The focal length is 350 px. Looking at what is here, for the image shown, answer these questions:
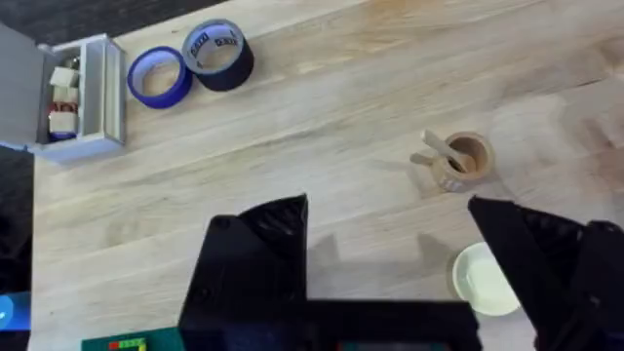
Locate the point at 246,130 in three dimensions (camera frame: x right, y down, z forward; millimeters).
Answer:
(-92, -71, 516)

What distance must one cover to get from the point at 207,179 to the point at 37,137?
0.254 metres

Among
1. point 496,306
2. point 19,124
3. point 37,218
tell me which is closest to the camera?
point 496,306

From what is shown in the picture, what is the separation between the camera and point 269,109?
519mm

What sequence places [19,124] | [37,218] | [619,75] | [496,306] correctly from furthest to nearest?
[37,218]
[19,124]
[619,75]
[496,306]

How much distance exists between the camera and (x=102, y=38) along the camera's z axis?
55.3 centimetres

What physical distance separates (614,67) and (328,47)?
37.5 centimetres

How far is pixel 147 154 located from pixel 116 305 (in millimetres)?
214

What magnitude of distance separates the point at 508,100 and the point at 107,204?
0.574 meters

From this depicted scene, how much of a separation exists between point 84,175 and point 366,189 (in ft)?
1.386

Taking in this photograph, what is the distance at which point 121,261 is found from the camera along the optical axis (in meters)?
0.489

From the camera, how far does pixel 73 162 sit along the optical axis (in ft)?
1.796

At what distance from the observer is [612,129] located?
1.421 ft

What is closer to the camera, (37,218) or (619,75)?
(619,75)

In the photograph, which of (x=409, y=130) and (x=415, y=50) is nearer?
(x=409, y=130)

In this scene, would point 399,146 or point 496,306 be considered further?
point 399,146

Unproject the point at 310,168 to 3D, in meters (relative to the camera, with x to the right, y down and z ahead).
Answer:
(0.002, -0.015, 0.483)

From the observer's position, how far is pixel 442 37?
1.662 feet

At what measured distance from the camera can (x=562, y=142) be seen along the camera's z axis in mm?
438

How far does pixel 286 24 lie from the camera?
55.7 centimetres

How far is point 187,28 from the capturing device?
1.922ft

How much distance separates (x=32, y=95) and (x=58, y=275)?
0.266 metres

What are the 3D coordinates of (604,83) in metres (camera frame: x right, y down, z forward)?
(0.375, -0.121, 0.450)
